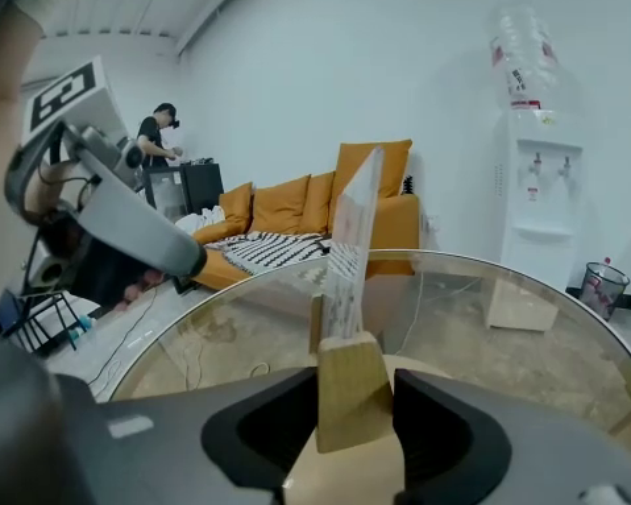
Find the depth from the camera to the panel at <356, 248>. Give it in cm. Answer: 9.3
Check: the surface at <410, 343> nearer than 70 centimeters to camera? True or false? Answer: true
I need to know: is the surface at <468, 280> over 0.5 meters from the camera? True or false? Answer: false
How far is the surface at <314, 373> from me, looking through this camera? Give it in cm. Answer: 8.4
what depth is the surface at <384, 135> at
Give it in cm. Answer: 89.7
